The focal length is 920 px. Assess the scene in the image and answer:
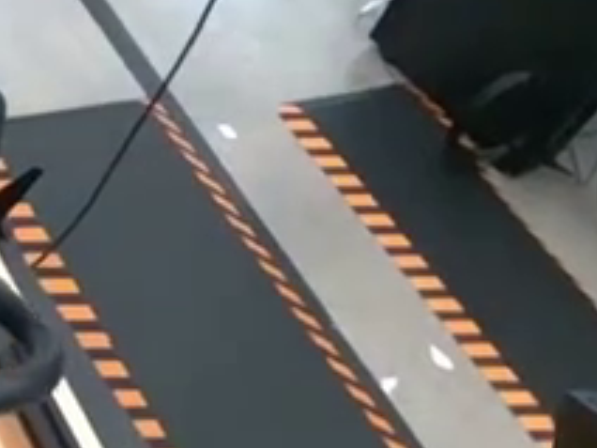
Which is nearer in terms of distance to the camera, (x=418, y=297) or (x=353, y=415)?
(x=353, y=415)

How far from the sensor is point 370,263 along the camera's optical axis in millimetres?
2112

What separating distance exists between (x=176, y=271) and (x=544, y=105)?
3.670 feet

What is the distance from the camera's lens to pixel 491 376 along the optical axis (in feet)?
6.698

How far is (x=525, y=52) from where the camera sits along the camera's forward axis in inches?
94.86

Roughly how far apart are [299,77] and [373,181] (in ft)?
1.249

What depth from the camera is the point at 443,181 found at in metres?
2.437

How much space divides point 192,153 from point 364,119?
1.883 ft

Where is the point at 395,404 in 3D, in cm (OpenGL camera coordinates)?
(18.9, -36.5, -186.2)

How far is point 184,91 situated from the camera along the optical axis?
2233 mm

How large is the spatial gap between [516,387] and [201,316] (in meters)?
0.737

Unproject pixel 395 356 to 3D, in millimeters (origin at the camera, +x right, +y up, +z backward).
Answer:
(197, -280, -1948)

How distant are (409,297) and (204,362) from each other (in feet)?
1.887

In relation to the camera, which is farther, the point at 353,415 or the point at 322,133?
the point at 322,133

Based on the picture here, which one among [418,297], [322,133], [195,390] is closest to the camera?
[195,390]

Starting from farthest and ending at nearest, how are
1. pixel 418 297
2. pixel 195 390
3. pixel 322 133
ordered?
pixel 322 133 > pixel 418 297 > pixel 195 390

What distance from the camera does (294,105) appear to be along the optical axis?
238.8cm

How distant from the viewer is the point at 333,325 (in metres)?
1.925

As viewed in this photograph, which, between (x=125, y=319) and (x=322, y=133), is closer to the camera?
(x=125, y=319)

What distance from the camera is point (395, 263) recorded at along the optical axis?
2147mm

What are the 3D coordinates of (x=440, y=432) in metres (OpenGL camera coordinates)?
(0.279, -0.420, -1.863)

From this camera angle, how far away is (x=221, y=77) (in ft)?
7.689

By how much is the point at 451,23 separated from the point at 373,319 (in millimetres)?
948
